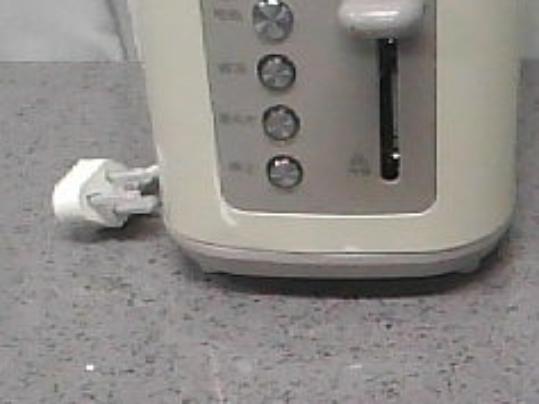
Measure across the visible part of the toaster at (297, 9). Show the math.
Real size ≈ 14.1 cm
Opposite edges: (133, 9), (519, 9)
Size in the image = 519 - 133 = 386 px
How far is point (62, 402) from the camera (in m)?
0.409
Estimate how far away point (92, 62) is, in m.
0.676
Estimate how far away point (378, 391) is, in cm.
41.1
